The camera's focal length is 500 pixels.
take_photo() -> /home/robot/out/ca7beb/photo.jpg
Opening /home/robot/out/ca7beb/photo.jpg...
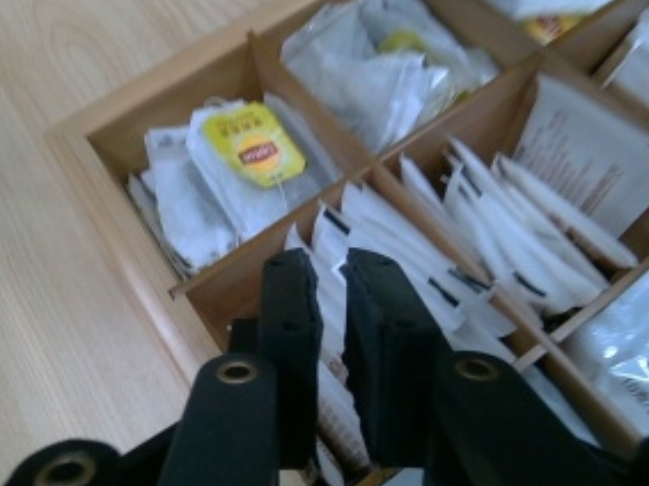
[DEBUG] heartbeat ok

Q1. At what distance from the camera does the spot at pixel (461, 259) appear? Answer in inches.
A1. Looks like 5 in.

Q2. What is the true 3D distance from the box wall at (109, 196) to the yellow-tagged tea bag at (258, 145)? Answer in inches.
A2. The distance is about 2 in.

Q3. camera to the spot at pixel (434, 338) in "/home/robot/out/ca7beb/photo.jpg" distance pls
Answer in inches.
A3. It's roughly 3 in from the lens.

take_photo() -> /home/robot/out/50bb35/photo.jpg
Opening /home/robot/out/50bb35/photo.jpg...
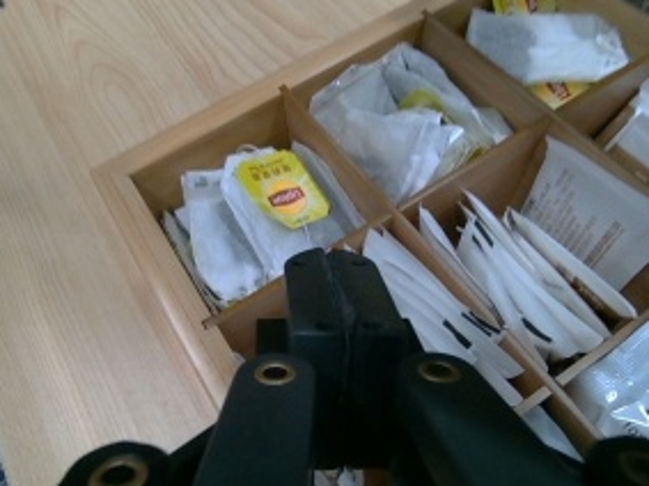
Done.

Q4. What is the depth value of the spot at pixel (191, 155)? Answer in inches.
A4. Maybe 7 in.

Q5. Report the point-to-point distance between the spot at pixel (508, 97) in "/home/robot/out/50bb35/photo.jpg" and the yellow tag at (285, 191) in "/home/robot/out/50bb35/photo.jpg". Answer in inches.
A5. Roughly 4 in in a straight line.

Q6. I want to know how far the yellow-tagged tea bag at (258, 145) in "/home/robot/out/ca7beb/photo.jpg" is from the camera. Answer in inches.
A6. 7 in or so.

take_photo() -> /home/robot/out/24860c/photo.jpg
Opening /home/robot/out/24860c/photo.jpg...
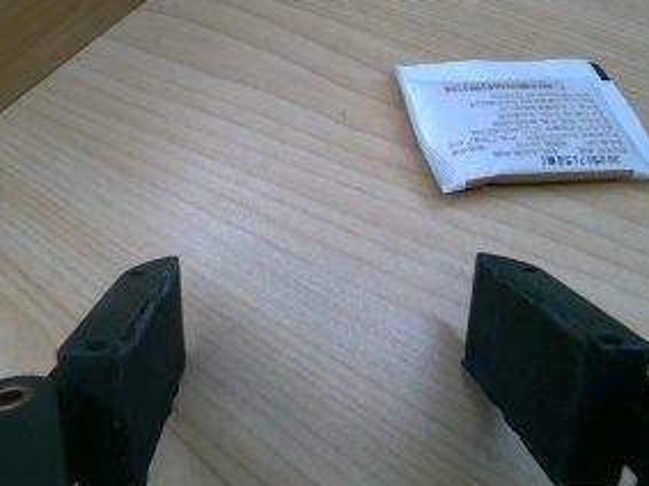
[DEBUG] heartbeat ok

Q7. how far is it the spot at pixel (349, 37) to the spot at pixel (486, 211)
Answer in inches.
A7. It comes to 3 in.

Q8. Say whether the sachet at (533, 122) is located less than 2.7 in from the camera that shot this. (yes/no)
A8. No

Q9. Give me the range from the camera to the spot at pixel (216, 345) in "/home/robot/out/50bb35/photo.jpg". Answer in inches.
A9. Around 6 in.

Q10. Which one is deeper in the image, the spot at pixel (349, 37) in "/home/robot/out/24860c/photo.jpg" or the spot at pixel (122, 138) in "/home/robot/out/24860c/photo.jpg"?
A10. The spot at pixel (349, 37) in "/home/robot/out/24860c/photo.jpg", I'd say.

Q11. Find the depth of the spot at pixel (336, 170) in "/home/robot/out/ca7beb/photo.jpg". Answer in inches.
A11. About 7 in from the camera.

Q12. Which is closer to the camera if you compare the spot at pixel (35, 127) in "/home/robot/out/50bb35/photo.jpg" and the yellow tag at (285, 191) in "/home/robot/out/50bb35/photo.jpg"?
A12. The yellow tag at (285, 191) in "/home/robot/out/50bb35/photo.jpg", I think.

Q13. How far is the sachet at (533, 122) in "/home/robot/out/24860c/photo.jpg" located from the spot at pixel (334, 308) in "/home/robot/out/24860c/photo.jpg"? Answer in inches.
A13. It's about 3 in.

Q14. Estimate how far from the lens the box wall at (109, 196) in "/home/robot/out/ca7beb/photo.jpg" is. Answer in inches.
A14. Close to 6 in.

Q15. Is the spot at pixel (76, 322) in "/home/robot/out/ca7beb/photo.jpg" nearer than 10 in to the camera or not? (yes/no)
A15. Yes

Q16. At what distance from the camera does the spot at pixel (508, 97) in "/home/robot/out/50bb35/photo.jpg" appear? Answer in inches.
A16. Close to 8 in.

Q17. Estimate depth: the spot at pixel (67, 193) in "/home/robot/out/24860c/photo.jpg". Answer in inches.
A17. That's 5 in.

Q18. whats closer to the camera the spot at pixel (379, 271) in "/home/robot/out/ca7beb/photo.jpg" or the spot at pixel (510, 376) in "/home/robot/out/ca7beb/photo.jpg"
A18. The spot at pixel (510, 376) in "/home/robot/out/ca7beb/photo.jpg" is closest.

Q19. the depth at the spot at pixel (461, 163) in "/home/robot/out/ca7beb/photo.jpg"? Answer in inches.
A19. It's roughly 6 in from the lens.

